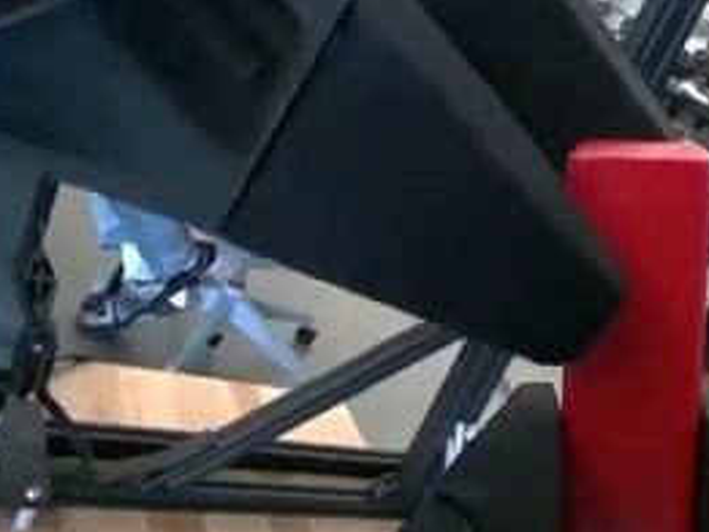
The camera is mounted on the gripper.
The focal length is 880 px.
(1) what is distance of the spot at (145, 137) to the camera
(in cm)
Solution: 9.4
(2) what is distance of the spot at (110, 115) to the camera
(in cm)
Solution: 9.5
(3) what is distance of the spot at (588, 52) to the camera
(in cm)
Solution: 12.1
(4) what is distance of the spot at (455, 210) to the camera
(in cm)
Solution: 8.4
(5) what is distance of the spot at (560, 101) to the camera
(in cm)
Solution: 12.3
(6) what is distance of the spot at (370, 487) to the camera
(in cm)
Solution: 79.8
